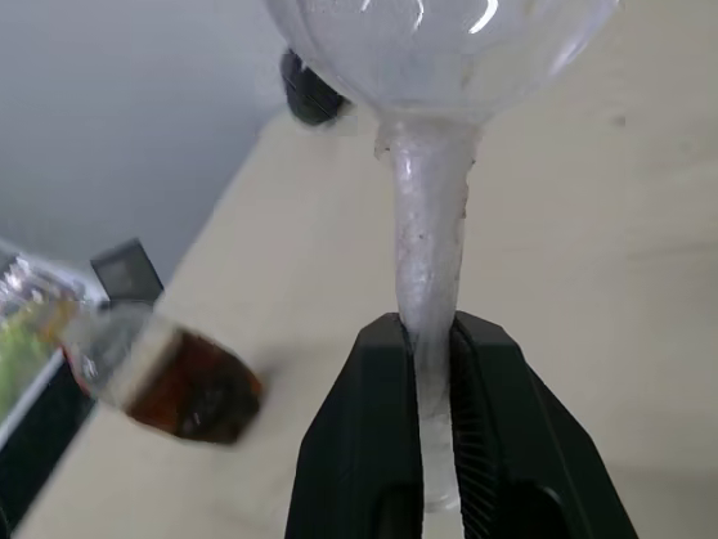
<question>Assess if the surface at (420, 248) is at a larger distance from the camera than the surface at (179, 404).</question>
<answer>no</answer>
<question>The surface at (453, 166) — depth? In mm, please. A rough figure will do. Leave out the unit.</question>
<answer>84</answer>
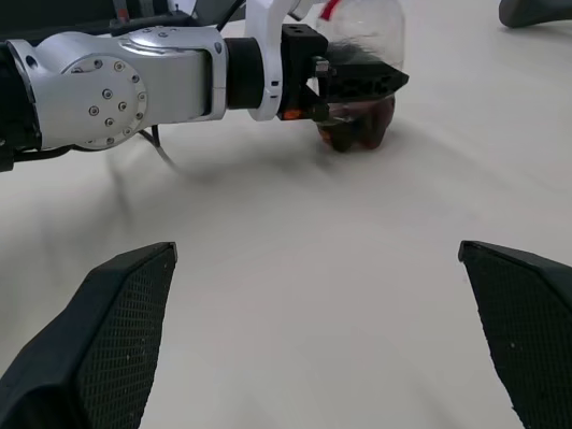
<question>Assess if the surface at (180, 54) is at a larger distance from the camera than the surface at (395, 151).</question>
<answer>no</answer>
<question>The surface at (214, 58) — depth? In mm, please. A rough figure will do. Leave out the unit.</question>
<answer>270</answer>
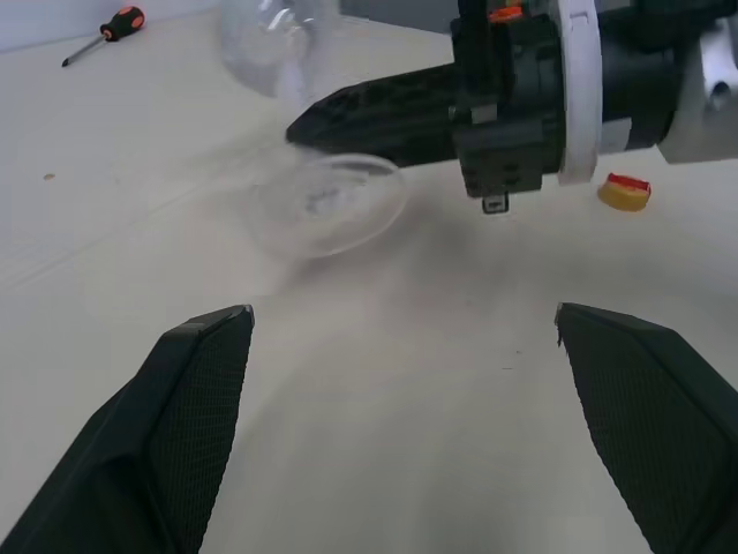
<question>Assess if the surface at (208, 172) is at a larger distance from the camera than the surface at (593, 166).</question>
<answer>yes</answer>
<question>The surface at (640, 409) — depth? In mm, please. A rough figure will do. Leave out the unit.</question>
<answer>73</answer>
